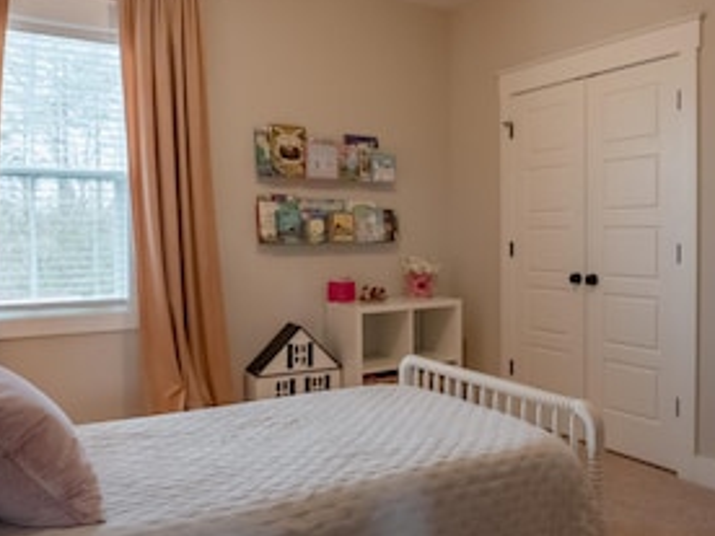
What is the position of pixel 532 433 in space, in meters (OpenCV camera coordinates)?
(0.54, 0.50, 2.03)

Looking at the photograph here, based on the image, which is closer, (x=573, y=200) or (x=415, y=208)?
(x=573, y=200)

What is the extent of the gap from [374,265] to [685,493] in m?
2.26

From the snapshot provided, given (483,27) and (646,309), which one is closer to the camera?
(646,309)

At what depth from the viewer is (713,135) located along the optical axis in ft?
9.87

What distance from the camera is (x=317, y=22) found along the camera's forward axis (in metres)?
4.19

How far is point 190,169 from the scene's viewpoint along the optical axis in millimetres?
3737

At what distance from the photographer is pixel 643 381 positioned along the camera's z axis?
11.2 ft

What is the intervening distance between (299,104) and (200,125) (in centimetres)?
67

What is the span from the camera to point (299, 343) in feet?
12.9

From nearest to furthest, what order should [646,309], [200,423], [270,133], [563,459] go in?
[563,459], [200,423], [646,309], [270,133]

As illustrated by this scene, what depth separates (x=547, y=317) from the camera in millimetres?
3984

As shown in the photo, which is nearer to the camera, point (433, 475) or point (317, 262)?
point (433, 475)

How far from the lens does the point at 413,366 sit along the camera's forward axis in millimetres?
2911

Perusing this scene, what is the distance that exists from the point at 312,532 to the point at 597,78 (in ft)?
9.62

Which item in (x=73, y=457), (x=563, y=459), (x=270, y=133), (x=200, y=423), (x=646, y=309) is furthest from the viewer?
(x=270, y=133)

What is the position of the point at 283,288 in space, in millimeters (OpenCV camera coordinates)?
(-403, 117, 4140)

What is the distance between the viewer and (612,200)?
11.5 ft

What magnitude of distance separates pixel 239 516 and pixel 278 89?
2.98 metres

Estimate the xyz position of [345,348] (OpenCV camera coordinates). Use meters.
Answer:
(-0.03, 0.46, 4.04)

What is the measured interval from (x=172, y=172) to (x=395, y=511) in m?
2.47

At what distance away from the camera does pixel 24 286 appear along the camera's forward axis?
356 cm

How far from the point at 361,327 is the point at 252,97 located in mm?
1477
